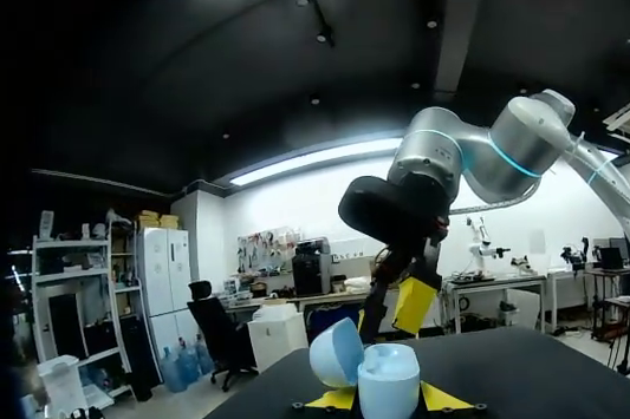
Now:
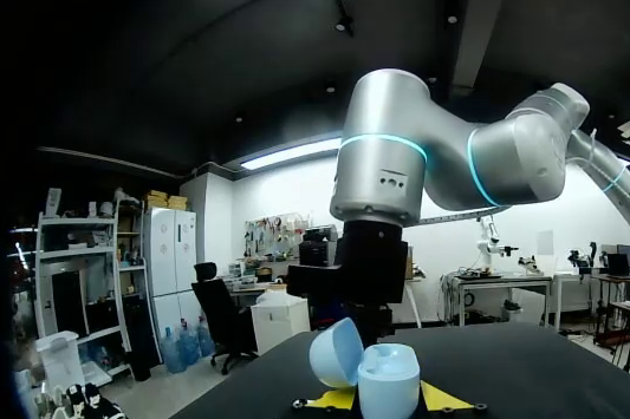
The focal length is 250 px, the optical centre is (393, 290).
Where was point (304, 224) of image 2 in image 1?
[296, 238]
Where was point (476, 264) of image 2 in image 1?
[469, 268]
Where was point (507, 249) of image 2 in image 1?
[499, 251]
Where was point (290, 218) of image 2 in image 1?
[281, 232]
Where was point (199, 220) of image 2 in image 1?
[191, 238]
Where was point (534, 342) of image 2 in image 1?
[530, 343]
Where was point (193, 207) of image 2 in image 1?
[184, 225]
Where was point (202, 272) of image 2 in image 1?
[197, 290]
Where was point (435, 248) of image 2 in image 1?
hidden
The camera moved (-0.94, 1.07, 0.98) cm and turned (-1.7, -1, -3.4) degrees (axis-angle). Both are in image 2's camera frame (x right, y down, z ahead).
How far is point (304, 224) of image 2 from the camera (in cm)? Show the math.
In image 1: (296, 238)
Lens distortion: too large to triangulate
Depth by eye ~ 310.8 cm
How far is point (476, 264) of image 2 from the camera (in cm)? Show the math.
In image 1: (469, 268)
Lens distortion: small
With the camera's turn undone = (469, 268) rotated by (1.7, 1, 3.4) degrees = (475, 265)
Disparity in x = 475 - 476 = -1 px, too small to triangulate
Depth by eye ~ 286.4 cm
